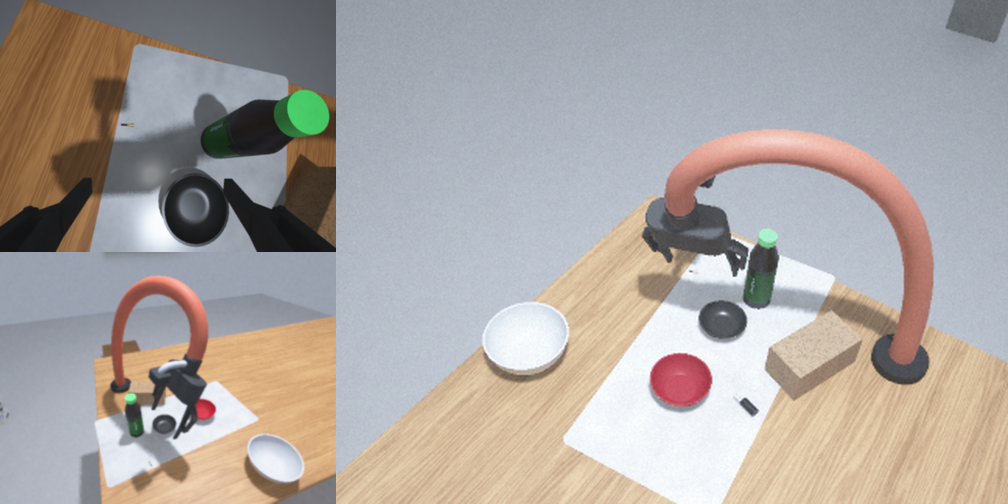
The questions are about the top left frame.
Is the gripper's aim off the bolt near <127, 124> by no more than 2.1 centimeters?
no
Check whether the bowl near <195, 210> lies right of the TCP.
yes
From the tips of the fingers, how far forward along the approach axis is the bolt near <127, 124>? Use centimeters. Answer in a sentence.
Ignoring sideways offset, the bolt near <127, 124> is ahead of the fingertips along the tool axis by 10.9 centimeters.
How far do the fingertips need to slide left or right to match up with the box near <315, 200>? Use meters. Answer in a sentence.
The left-right offset of the box near <315, 200> with respect to the end effector is 0.185 meters right.
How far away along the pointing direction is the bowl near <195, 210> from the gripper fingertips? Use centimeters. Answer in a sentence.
The forward distance from the fingertips along the tool axis to the bowl near <195, 210> is 7.5 centimeters.
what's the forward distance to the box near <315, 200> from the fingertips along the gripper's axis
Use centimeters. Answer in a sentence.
The forward offset of the box near <315, 200> from the gripper's fingertips along the gripper's axis is 5.5 centimeters.
